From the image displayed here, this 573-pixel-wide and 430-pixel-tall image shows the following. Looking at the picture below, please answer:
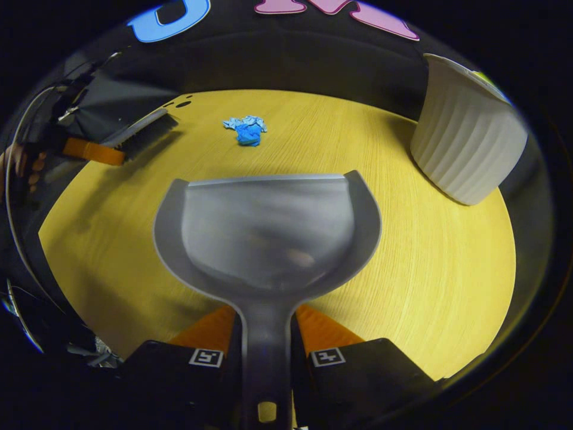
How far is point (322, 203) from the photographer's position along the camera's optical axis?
6.95 inches

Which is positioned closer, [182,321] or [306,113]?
[182,321]

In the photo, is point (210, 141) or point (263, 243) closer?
point (263, 243)

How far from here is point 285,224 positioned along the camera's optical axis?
0.169 metres

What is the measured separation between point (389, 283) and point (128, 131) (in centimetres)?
38.9

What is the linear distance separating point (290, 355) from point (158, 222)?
14.8 cm

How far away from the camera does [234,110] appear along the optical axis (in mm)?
350

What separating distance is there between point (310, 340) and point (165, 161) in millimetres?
323

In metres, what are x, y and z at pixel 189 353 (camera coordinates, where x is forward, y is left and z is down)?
(0.055, 0.040, 0.071)

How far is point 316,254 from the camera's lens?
157 mm

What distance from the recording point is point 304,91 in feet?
1.380

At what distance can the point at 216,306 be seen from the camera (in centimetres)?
14.4

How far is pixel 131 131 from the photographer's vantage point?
180mm

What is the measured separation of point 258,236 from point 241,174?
0.361 feet

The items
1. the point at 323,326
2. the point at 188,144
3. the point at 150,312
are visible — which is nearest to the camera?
the point at 323,326

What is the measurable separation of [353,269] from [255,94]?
0.509 meters

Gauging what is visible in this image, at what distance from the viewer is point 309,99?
1.266ft

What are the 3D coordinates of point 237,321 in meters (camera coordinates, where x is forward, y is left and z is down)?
(0.099, 0.028, 0.076)

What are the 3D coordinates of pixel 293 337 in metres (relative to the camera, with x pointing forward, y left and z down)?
(0.083, -0.007, 0.075)

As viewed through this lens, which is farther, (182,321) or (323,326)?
(182,321)

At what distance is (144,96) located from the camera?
1.360 ft

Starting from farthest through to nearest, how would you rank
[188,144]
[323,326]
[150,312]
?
[188,144] > [150,312] > [323,326]

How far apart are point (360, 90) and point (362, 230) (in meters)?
0.445
